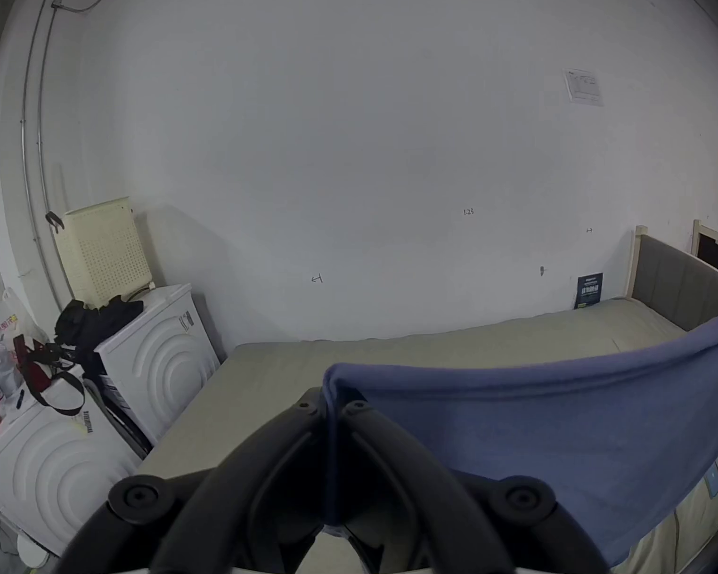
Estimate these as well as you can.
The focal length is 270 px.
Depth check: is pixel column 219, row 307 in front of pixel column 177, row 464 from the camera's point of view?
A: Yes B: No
B
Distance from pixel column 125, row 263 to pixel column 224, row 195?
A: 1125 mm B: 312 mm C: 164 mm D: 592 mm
D
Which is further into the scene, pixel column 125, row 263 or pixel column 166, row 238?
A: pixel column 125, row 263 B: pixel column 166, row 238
B
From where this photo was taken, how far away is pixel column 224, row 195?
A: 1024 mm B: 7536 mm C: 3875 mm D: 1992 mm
A
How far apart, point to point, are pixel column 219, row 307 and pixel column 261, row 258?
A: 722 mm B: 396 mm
B
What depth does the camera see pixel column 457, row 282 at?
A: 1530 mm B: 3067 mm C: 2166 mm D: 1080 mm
D
